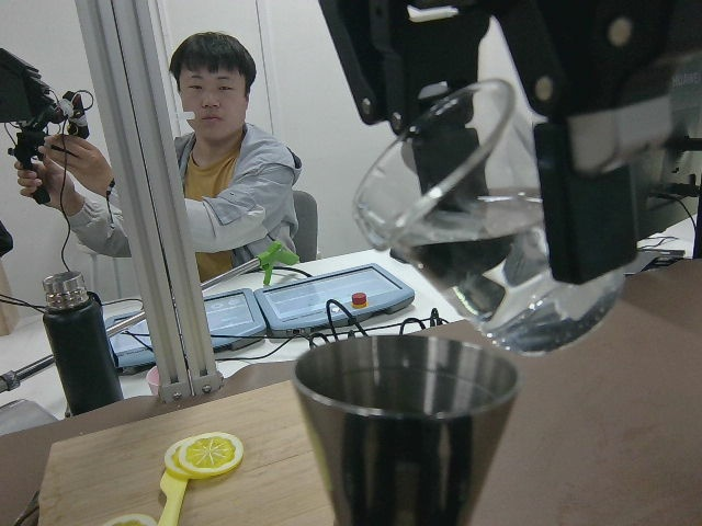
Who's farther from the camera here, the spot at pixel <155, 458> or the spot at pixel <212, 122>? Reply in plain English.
Of the spot at pixel <155, 458> and the spot at pixel <212, 122>, the one sitting further away is the spot at pixel <212, 122>.
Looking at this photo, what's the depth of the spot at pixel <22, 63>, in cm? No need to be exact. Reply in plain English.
Relative to the camera, the spot at pixel <22, 63> sits at a depth of 97 centimetres.
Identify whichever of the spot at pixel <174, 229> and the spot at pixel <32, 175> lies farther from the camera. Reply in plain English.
Of the spot at pixel <174, 229> and the spot at pixel <32, 175>, the more remote from the camera is the spot at pixel <32, 175>.
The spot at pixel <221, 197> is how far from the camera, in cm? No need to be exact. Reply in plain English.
The spot at pixel <221, 197> appears at a camera distance of 120 centimetres.
